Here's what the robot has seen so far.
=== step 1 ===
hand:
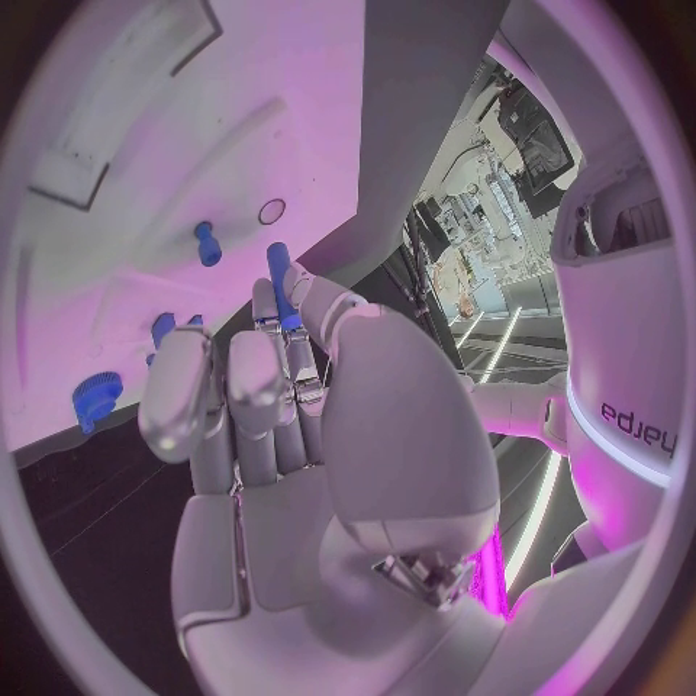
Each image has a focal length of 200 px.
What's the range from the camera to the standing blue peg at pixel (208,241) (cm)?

9.3 centimetres

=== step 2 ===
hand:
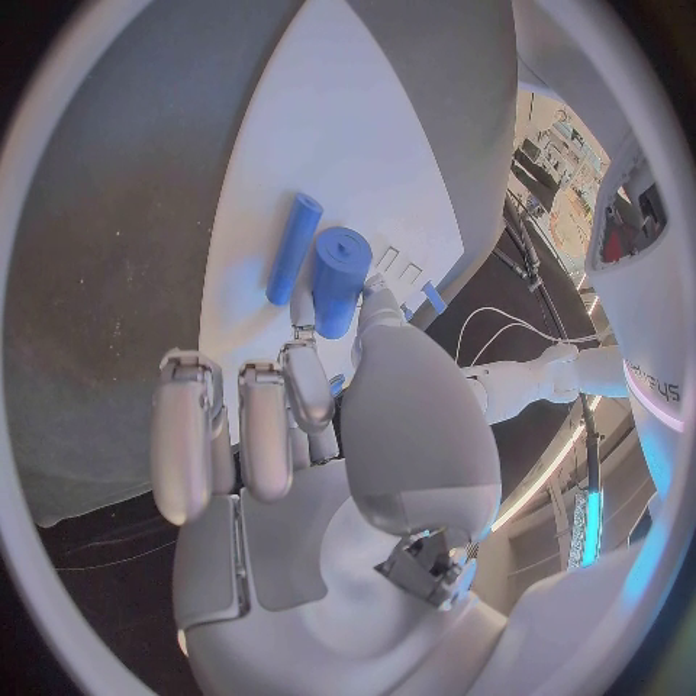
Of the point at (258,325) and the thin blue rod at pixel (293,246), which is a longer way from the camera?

The point at (258,325)

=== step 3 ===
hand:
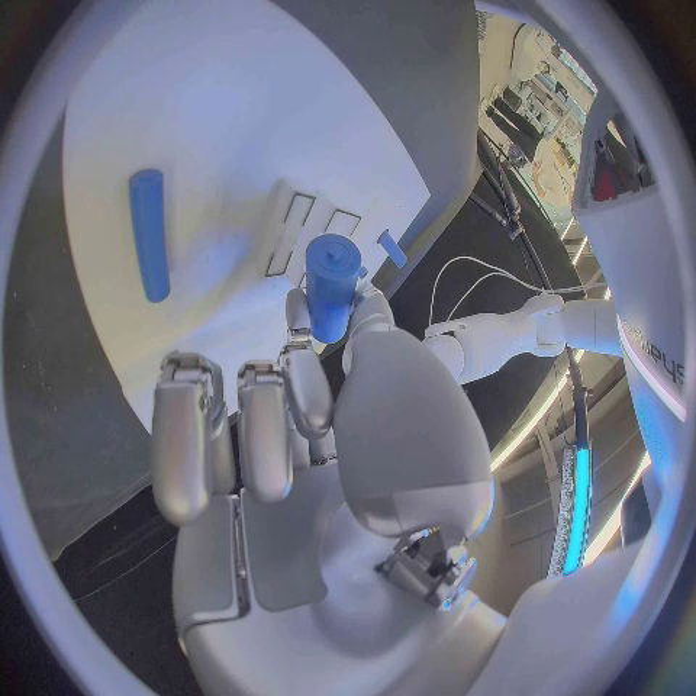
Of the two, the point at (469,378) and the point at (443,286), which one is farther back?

The point at (443,286)

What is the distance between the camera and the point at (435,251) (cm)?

64.5 centimetres

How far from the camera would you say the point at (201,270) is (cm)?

9.7 centimetres

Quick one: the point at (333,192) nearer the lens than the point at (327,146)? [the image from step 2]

No

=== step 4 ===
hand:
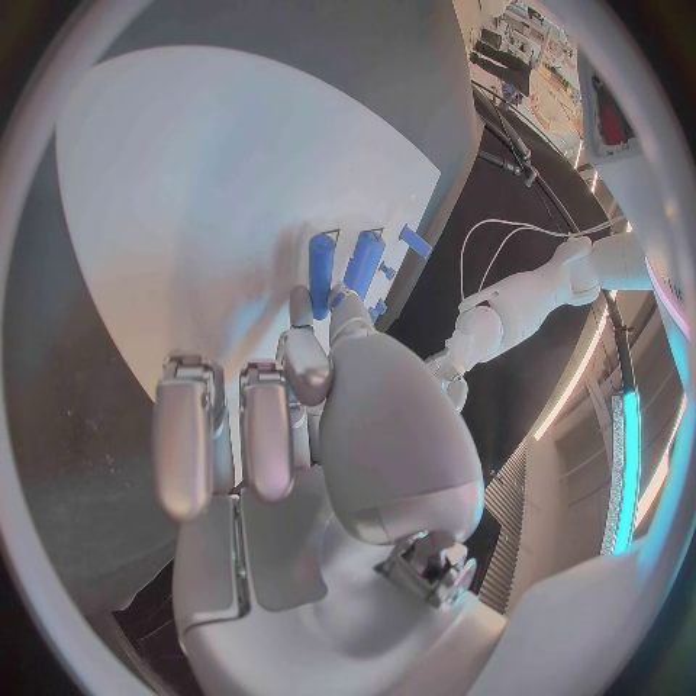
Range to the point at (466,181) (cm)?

48.5 centimetres

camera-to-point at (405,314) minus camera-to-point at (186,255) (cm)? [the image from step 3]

69.6 centimetres

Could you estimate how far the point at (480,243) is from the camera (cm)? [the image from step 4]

55.8 centimetres

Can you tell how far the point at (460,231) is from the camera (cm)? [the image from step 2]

23.5 centimetres

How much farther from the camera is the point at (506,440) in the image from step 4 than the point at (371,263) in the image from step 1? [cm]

31.1 centimetres

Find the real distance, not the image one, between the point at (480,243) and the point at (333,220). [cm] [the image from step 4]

69.8 centimetres

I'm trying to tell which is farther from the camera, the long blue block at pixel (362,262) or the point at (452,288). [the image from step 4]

The point at (452,288)

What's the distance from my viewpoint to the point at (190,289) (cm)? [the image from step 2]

8.3 centimetres

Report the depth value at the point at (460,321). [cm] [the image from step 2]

68.9 centimetres

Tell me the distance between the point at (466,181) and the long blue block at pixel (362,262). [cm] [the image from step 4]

65.3 centimetres

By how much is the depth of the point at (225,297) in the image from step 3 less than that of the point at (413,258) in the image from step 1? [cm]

48.5 centimetres

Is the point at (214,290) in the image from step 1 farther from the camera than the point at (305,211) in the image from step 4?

Yes

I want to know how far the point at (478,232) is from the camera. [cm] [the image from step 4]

54.5 centimetres

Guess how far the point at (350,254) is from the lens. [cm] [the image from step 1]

34.8 centimetres

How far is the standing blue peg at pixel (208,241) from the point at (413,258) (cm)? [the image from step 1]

64.2 centimetres

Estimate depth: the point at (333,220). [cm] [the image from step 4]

12.7 centimetres

